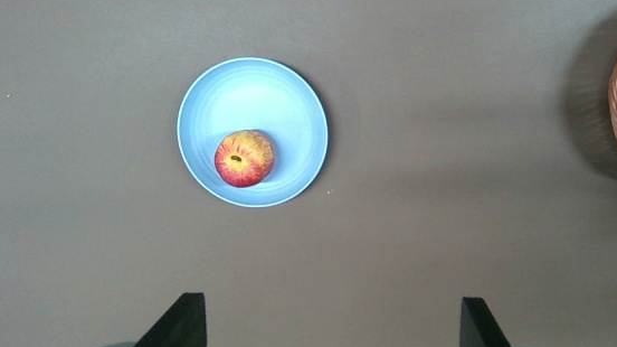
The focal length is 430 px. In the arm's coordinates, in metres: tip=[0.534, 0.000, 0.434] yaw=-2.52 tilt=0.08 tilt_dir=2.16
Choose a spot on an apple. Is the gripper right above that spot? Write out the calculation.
Apple: at (244, 153)
Going straight down, the gripper lands at: (354, 150)
Error right in the picture ≈ -0.136 m
Error up in the picture ≈ 0.008 m
Picture right, in the arm's axes = (cos(yaw), sin(yaw)) = (cos(-2.52), sin(-2.52)) = (-0.813, -0.582)
Picture up, in the arm's axes = (-sin(yaw), cos(yaw)) = (0.582, -0.813)
Move = error right × picture right + error up × picture up = -0.136 × (-0.813, -0.582) + 0.008 × (0.582, -0.813) = (0.115, 0.073) m
Target = tip + move = (0.534, 0.000) + (0.115, 0.073) = (0.649, 0.073) m
Length of the move = √(0.115² + 0.073²) = 0.136 m
Lined up (within 0.02 m)? 0.136 ≥ 0.02, so no
